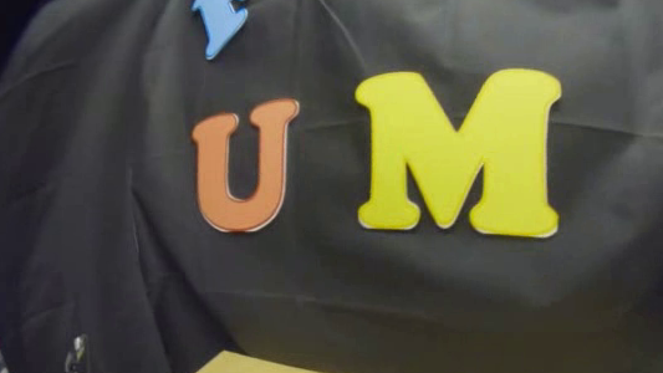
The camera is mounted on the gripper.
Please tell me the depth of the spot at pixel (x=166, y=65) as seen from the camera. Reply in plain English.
The camera is 109.4 cm from the spot at pixel (x=166, y=65).
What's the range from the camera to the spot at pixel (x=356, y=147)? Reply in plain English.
It's about 78.8 cm away.
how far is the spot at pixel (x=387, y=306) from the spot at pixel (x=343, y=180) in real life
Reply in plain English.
They're about 28.8 cm apart.
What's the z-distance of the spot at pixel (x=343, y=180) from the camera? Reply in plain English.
About 79.7 cm.
